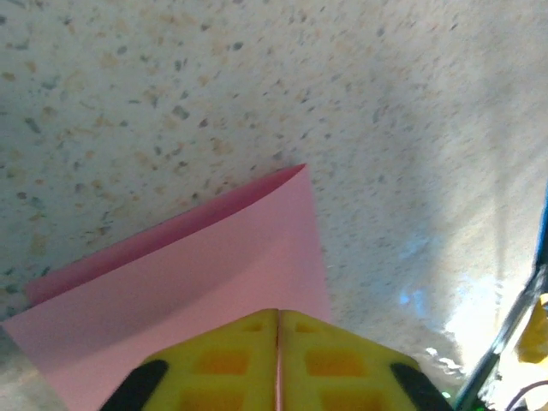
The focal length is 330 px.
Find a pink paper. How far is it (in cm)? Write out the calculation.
Location: (238, 256)
Edge pixels: (25, 353), (318, 240)
Span in the image = sqrt((318 - 25)^2 + (353 - 240)^2) = 314 px
Actual span ≈ 10.6 cm
Distance = focal length * actual span / span in the image = 330 * 10.6 / 314 = 11.1 cm
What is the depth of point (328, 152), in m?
0.140
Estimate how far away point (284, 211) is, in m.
0.130
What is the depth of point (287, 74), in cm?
11.7
